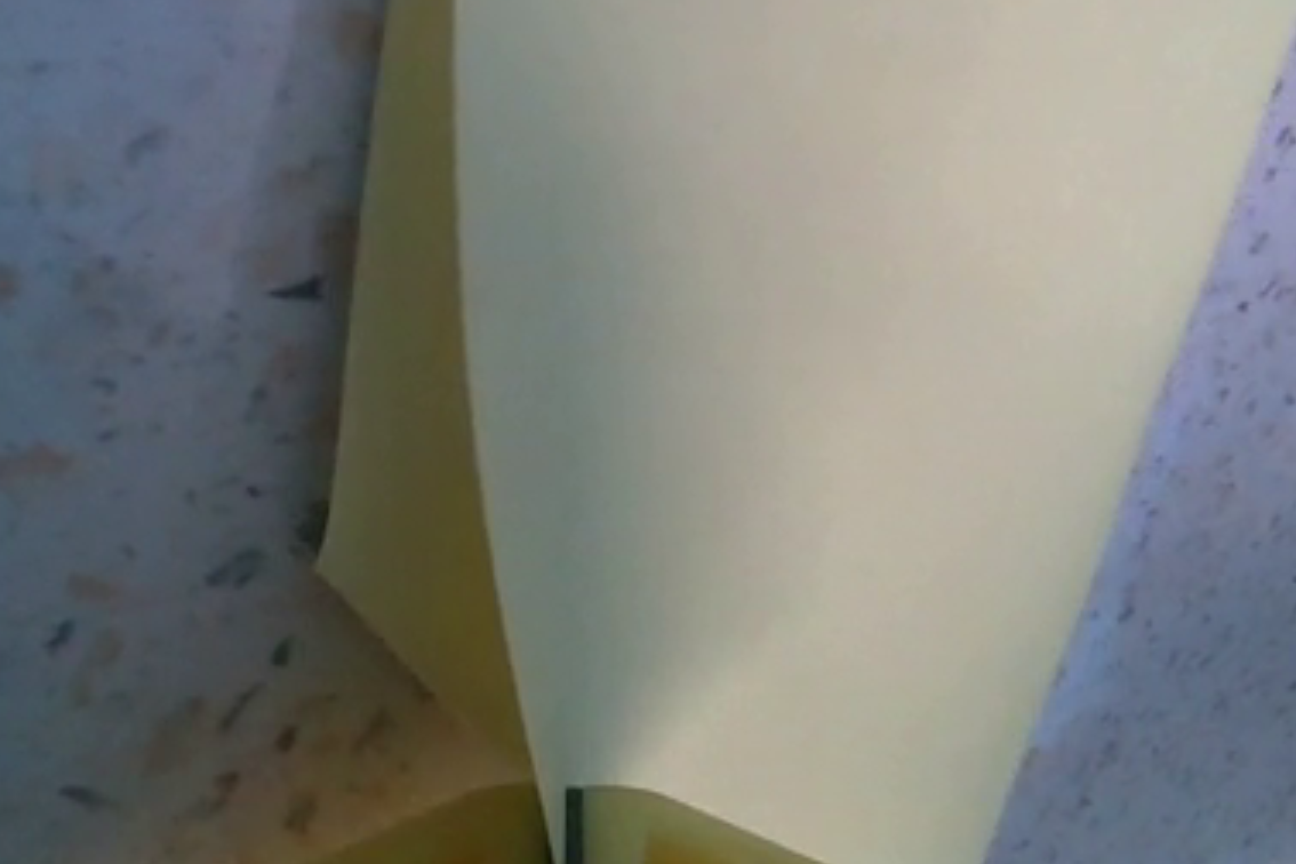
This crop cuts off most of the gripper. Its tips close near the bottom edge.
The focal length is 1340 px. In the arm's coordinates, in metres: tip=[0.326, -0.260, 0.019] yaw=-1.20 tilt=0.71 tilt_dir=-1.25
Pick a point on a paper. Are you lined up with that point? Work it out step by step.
Paper: pixel (893, 159)
Going straight down, the gripper lands at: (486, 776)
Error right in the image: about 0.038 m
Error up in the image: about 0.040 m
Image right, in the arm's axes = (cos(yaw), sin(yaw)) = (cos(-1.20), sin(-1.20)) = (0.362, -0.932)
Image up, in the arm's axes = (-sin(yaw), cos(yaw)) = (0.932, 0.362)
Move = error right * image right + error up * image up = 0.038 * (0.362, -0.932) + 0.040 * (0.932, 0.362) = (0.051, -0.021) m
New position = tip + move = (0.326, -0.260) + (0.051, -0.021) = (0.377, -0.281) m
Length of the move = sqrt(0.051^2 + (-0.021)^2) = 0.055 m
Lined up (within 0.02 m)? 0.055 >= 0.02, so no
